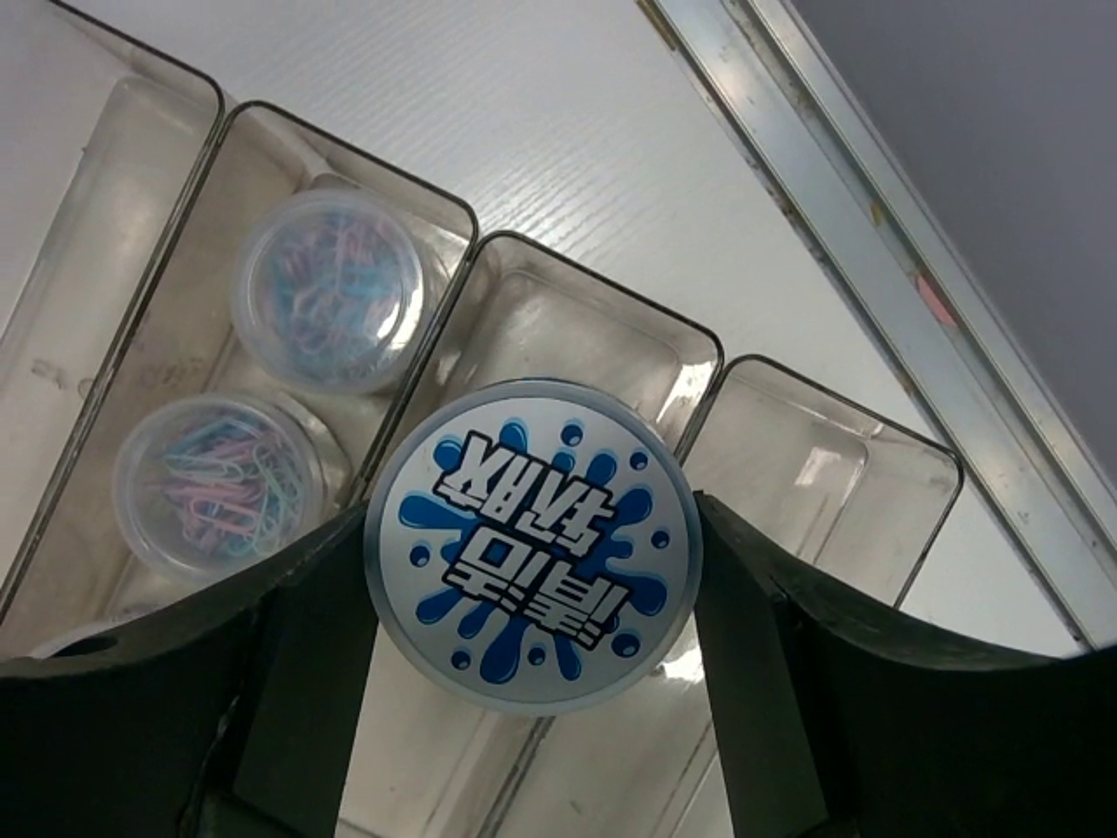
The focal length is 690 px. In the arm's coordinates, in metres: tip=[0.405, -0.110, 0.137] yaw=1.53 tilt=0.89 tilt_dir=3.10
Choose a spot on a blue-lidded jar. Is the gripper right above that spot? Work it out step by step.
Blue-lidded jar: pixel (533, 533)
Going straight down, the gripper lands at: (537, 513)
Gap right in the picture ≈ 0.001 m
Gap up in the picture ≈ 0.000 m
Picture right, in the arm's axes = (cos(yaw), sin(yaw)) = (cos(1.53), sin(1.53)) = (0.041, 0.999)
Picture up, in the arm's axes = (-sin(yaw), cos(yaw)) = (-0.999, 0.041)
Move = gap right * picture right + gap up * picture up = 0.001 * (0.041, 0.999) + 0.000 * (-0.999, 0.041) = (0.000, 0.001) m
Goal = tip + move = (0.405, -0.110) + (0.000, 0.001) = (0.405, -0.109) m
Distance to move = sqrt(0.000^2 + 0.001^2) = 0.001 m
Lined up (within 0.02 m)? 0.001 < 0.02, so yes
